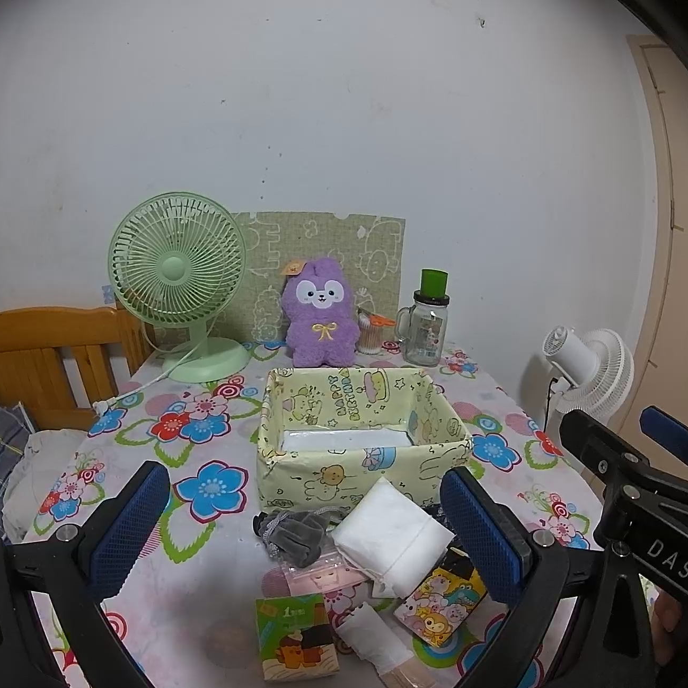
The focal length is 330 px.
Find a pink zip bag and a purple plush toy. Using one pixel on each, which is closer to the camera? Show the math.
Pink zip bag: pixel (324, 574), depth ≈ 24.0 cm
Purple plush toy: pixel (324, 313), depth ≈ 58.9 cm
Compare the depths: 24.0 < 58.9
Closer: pink zip bag
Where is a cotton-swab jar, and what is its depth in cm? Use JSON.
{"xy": [371, 336], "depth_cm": 65.5}
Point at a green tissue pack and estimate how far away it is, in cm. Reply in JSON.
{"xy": [296, 636], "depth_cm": 17.5}
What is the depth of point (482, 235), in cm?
63.8
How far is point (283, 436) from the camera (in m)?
0.406
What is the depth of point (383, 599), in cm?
22.3
